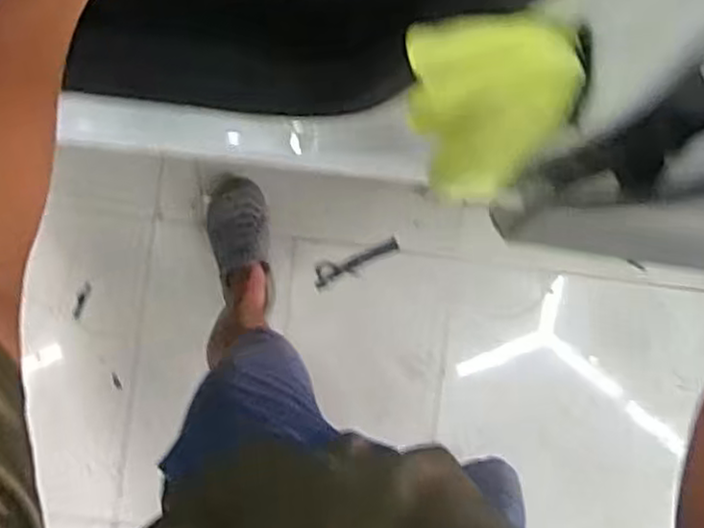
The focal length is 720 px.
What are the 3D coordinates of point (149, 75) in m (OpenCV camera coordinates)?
(-0.250, -0.233, 0.887)

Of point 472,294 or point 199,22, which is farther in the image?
point 472,294

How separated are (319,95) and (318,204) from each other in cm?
50.1

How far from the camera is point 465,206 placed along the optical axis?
1.498m

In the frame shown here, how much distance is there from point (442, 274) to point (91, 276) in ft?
2.374

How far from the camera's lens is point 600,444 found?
1.460 m

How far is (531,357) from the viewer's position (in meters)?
1.528

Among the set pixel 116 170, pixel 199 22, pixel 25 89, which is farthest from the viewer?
pixel 116 170

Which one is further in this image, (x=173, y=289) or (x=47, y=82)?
(x=173, y=289)

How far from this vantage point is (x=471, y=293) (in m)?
1.539

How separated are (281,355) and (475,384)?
2.405 feet

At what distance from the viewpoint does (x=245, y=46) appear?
91.4cm

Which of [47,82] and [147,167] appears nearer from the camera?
[47,82]

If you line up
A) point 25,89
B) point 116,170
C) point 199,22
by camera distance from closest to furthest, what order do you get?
1. point 25,89
2. point 199,22
3. point 116,170

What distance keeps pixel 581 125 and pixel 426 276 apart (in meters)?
0.937

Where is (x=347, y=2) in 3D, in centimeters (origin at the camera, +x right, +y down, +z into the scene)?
(-0.6, -33.0, 90.5)

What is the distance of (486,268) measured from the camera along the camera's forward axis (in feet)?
5.029

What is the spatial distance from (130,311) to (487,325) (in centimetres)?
76.0

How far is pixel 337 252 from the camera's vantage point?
1.481 m

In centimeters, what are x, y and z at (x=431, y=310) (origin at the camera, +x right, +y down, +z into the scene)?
(16.8, 9.8, 151.4)

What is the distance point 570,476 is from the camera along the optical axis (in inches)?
58.40

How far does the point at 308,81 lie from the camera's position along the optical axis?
3.127 feet

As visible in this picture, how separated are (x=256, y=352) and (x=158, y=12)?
0.429m
